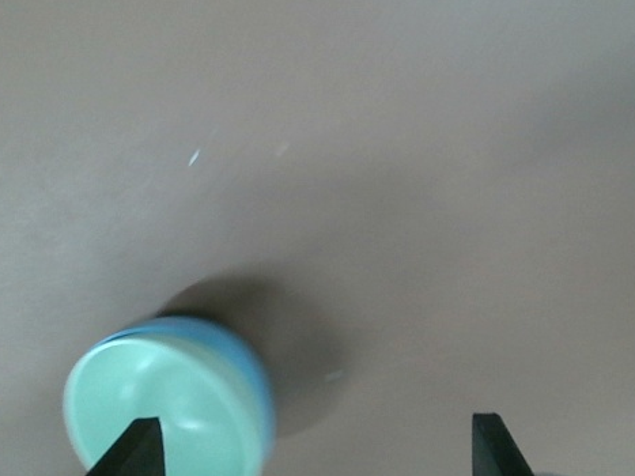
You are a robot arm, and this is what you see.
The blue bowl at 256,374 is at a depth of 14.2 inches.
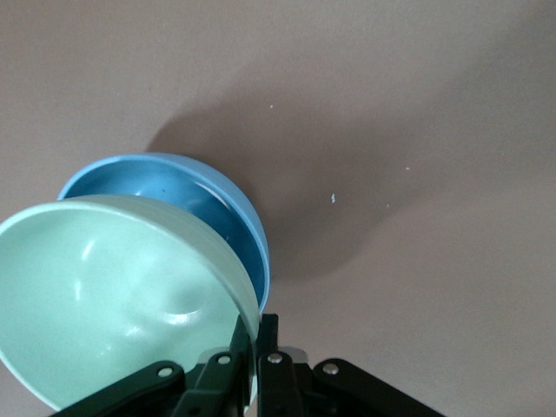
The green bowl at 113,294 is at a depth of 7.6 inches.
